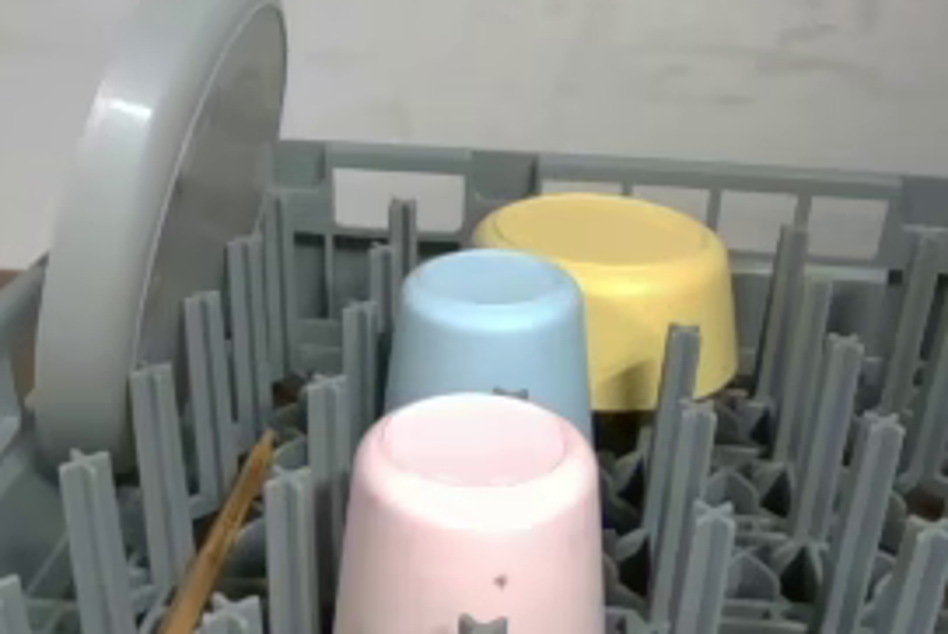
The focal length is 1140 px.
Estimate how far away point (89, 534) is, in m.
0.30
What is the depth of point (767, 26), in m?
0.56
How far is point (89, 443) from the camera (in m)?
0.33
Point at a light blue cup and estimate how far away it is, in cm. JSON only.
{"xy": [487, 338], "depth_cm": 33.2}
